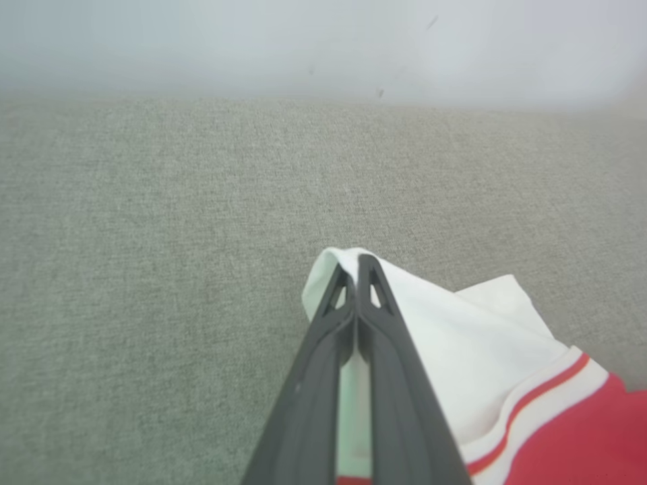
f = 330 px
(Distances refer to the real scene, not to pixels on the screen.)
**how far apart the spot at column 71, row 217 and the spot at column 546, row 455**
They're about 233 mm apart.

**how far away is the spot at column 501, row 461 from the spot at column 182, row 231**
Around 172 mm, point to point.

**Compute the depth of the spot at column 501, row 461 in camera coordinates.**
I'd estimate 121 mm.

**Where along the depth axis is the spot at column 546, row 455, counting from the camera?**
Close to 123 mm.

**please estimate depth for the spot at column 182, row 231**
The depth is 159 mm.

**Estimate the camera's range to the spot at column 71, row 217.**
Around 154 mm.

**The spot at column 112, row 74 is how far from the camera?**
Its depth is about 324 mm.

